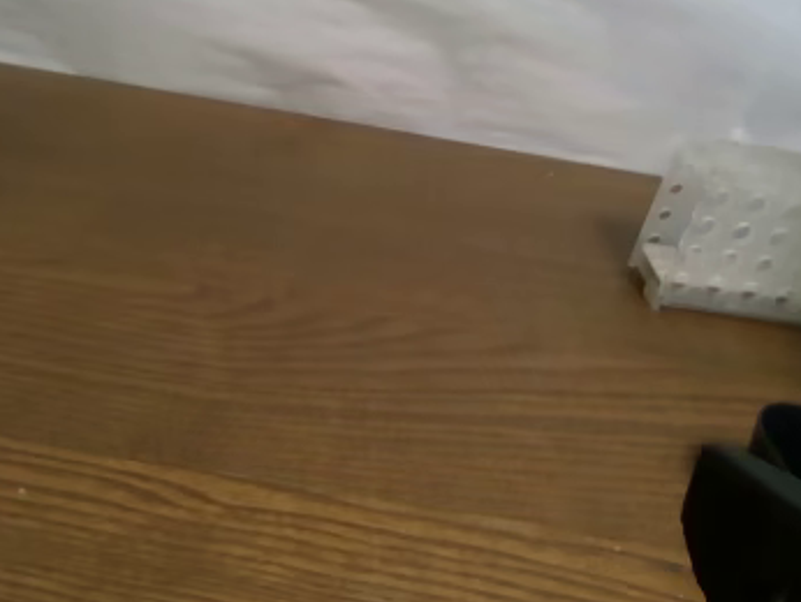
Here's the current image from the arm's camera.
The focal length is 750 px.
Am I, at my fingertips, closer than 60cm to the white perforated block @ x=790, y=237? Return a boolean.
True
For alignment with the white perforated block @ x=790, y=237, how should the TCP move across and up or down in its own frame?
Right: 26.1cm, down: 13.7cm
